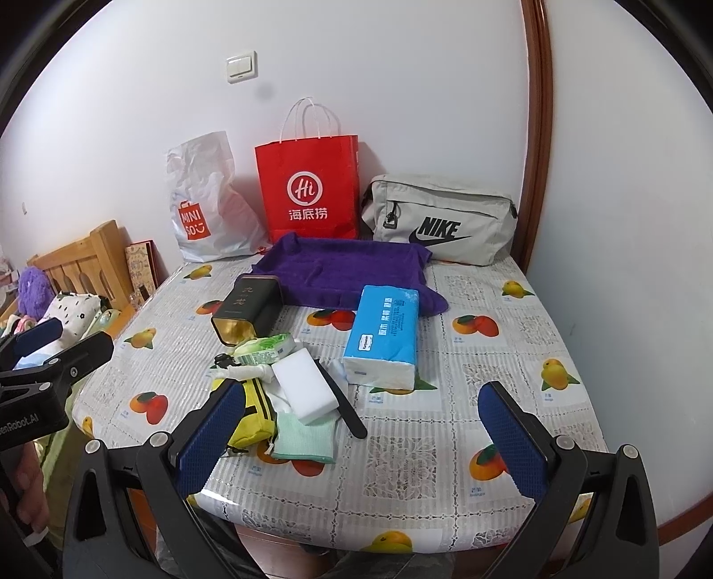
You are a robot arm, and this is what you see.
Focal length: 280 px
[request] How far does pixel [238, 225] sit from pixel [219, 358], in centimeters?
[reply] About 37 cm.
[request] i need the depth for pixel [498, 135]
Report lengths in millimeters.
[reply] The depth is 585 mm.
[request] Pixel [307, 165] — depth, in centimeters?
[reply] The camera is 56 cm from pixel [307, 165].
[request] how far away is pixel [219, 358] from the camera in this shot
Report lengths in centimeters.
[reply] Maybe 38 cm.
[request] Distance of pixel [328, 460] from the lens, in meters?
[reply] Roughly 0.26 m.
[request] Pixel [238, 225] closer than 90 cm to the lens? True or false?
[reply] True.
